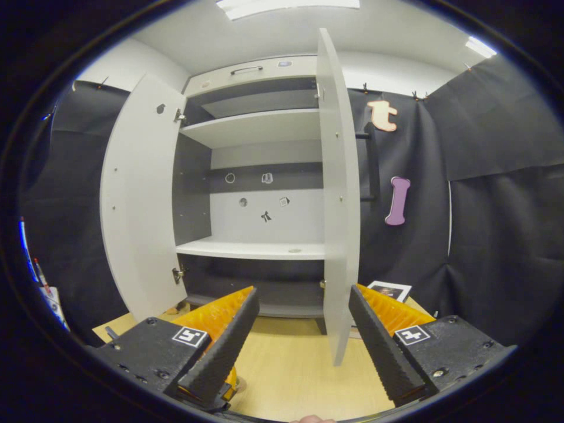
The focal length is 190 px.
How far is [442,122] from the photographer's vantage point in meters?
0.69

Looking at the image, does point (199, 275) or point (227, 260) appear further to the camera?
point (227, 260)

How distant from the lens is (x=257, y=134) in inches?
24.62

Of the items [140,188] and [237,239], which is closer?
[140,188]

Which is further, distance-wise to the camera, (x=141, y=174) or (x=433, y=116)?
(x=433, y=116)

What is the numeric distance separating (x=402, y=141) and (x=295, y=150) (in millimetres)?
644

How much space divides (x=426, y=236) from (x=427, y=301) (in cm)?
51.8

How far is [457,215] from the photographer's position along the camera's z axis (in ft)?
2.29

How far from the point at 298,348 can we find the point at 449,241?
3.384ft

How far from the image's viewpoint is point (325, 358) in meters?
0.37

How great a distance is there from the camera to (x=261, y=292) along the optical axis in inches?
25.00

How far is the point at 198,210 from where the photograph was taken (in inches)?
27.09

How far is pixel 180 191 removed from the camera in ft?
1.87

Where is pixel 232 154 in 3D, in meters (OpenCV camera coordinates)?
(-0.213, -0.273, 0.754)

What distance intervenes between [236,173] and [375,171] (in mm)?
636

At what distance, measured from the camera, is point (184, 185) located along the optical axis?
23.17 inches

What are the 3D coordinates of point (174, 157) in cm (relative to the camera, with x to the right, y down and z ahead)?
(-35.1, -19.9, 51.6)

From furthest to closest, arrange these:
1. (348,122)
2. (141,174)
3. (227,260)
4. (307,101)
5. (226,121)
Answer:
(227,260) → (307,101) → (226,121) → (141,174) → (348,122)

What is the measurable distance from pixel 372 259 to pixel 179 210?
94.6cm

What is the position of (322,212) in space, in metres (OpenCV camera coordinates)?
(0.156, 0.006, 0.710)

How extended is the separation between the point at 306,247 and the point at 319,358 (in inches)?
15.57

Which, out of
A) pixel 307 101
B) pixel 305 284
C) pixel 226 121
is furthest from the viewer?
pixel 305 284

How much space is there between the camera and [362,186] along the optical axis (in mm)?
866
